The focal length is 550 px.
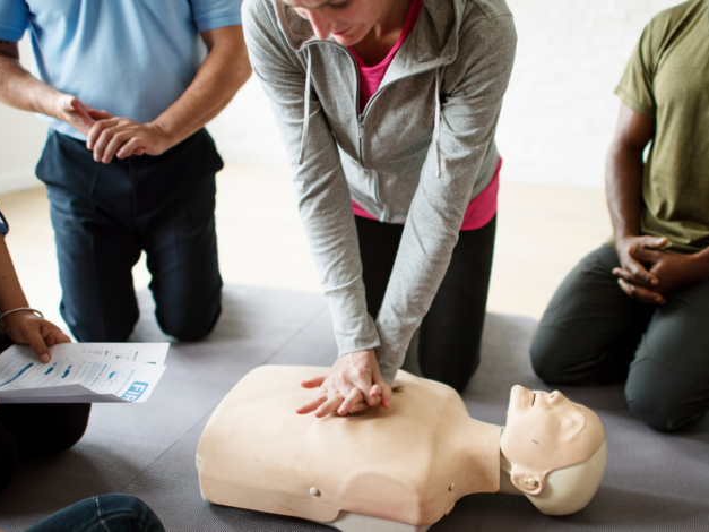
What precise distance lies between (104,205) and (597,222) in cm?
255

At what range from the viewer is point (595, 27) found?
3.36m

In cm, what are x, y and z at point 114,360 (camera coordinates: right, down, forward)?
(-51, 20, 117)

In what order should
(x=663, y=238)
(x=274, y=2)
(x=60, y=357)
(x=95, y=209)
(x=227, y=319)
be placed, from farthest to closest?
(x=227, y=319)
(x=95, y=209)
(x=663, y=238)
(x=60, y=357)
(x=274, y=2)

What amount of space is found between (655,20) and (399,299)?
108cm

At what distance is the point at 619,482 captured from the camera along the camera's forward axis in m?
1.24

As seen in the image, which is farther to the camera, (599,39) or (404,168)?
(599,39)

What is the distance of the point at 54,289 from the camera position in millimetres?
2221

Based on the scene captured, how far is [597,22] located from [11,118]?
366 centimetres

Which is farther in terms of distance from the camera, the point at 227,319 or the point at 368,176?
the point at 227,319

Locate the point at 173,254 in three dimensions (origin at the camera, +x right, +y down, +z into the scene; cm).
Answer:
(-59, -4, 180)

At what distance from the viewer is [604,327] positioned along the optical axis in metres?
1.57

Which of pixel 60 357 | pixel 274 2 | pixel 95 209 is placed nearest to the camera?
pixel 274 2

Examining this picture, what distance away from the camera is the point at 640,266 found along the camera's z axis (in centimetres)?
146

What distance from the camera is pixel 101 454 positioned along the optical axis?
1.34 meters

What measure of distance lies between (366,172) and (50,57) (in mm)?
1024

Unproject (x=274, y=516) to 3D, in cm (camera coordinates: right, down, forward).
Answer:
(-17, 52, 114)

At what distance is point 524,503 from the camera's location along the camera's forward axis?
117 centimetres

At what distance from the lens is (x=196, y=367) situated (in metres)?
1.73

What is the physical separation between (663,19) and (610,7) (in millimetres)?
2178

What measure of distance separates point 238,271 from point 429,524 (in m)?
1.66

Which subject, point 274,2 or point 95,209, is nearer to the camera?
point 274,2

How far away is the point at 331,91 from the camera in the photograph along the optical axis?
1140mm
